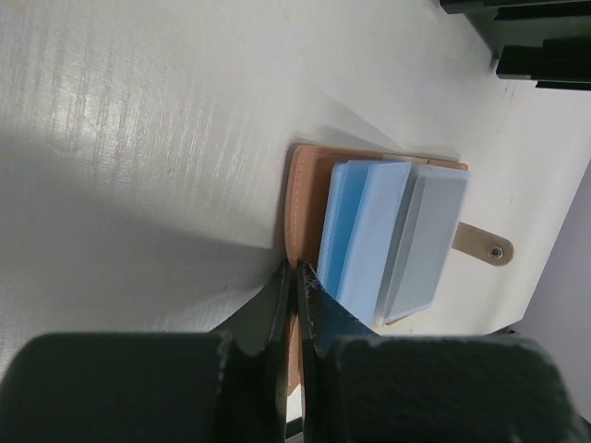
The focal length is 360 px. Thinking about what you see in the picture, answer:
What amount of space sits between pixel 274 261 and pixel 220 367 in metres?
0.116

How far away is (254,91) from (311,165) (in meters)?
0.035

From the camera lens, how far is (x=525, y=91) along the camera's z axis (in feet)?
0.916

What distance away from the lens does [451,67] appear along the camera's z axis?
0.190 meters

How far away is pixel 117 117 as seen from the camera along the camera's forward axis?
90mm

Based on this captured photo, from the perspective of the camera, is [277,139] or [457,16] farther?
[457,16]

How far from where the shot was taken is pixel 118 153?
93 mm

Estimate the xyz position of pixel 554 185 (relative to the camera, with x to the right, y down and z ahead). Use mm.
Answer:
(360, -53, 474)

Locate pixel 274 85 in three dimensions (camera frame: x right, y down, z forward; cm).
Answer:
(-0.5, -4.6, 11.9)

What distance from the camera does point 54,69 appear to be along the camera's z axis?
78 millimetres

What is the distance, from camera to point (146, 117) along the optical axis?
0.095 metres

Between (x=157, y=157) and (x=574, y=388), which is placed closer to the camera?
(x=157, y=157)

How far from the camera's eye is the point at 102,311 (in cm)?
10.5

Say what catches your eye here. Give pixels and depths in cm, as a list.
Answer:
- open card holder [304,184]: 13.6 cm
- desk [138,110]: 9.3 cm

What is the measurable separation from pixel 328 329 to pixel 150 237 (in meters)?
0.060

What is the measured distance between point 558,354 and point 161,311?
0.767 m

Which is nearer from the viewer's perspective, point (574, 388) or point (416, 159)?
point (416, 159)

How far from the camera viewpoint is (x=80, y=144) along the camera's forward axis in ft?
0.285
